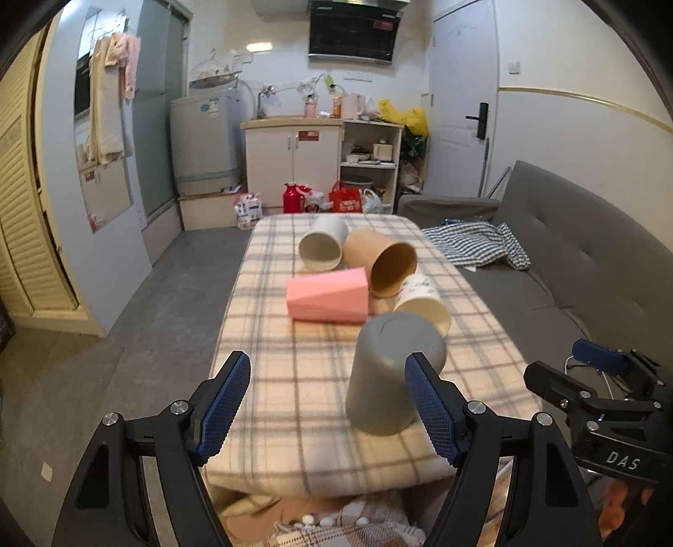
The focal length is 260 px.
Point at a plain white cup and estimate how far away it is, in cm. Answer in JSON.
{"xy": [323, 244], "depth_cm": 40.9}
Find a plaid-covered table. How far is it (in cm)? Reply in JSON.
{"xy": [295, 412], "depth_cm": 22.2}
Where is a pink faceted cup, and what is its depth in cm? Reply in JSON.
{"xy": [328, 295], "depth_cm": 29.6}
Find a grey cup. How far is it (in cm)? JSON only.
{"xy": [391, 375], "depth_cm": 15.7}
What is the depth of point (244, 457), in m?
0.180
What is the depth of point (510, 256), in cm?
86.5
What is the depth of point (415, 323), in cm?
18.6
